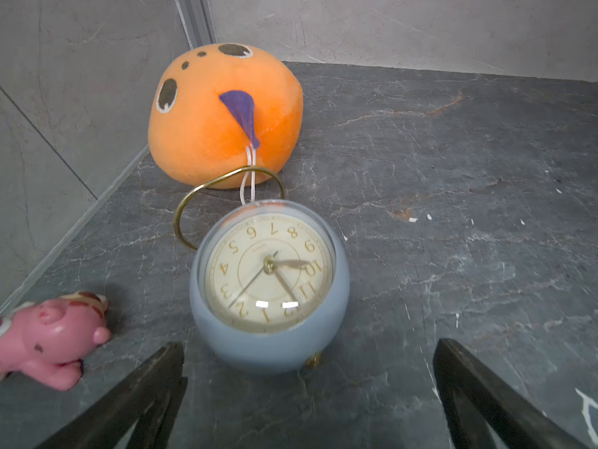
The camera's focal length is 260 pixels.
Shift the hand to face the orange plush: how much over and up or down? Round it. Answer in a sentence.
For the TCP to aim directly at the orange plush, the required in-plane correction is 2 inches left and 3 inches up.
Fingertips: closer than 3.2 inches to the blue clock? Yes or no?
Yes.
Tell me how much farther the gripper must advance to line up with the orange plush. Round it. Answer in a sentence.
The forward offset of the orange plush from the gripper's fingertips along the gripper's pointing direction is 4 inches.
